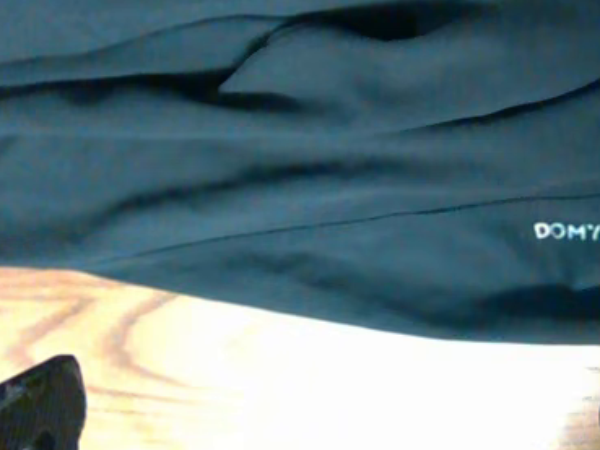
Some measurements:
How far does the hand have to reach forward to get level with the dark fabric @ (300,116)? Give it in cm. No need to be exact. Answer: 17 centimetres from the fingertips.
